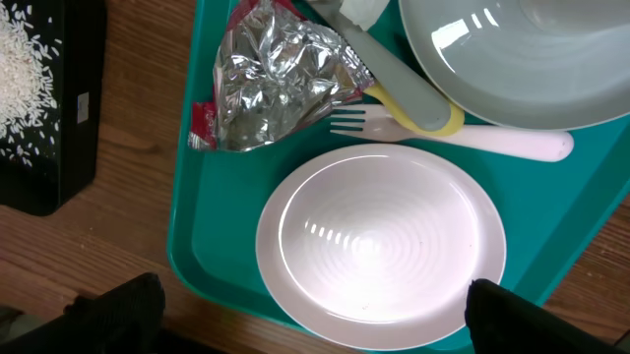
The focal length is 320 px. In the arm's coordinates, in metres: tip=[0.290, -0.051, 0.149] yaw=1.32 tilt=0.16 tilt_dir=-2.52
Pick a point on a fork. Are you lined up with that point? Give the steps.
Fork: pixel (545, 147)
Going straight down, the gripper lands at: (340, 159)
Gap right in the picture ≈ 0.134 m
Gap up in the picture ≈ 0.014 m
Picture right, in the arm's axes = (cos(yaw), sin(yaw)) = (cos(1.32), sin(1.32)) = (0.248, 0.969)
Picture up, in the arm's axes = (-sin(yaw), cos(yaw)) = (-0.969, 0.248)
Move = gap right × picture right + gap up × picture up = 0.134 × (0.248, 0.969) + 0.014 × (-0.969, 0.248) = (0.020, 0.133) m
New position = tip + move = (0.290, -0.051) + (0.020, 0.133) = (0.310, 0.082) m
Distance to move = √(0.020² + 0.133²) = 0.134 m
Lined up (within 0.02 m)? 0.134 ≥ 0.02, so no
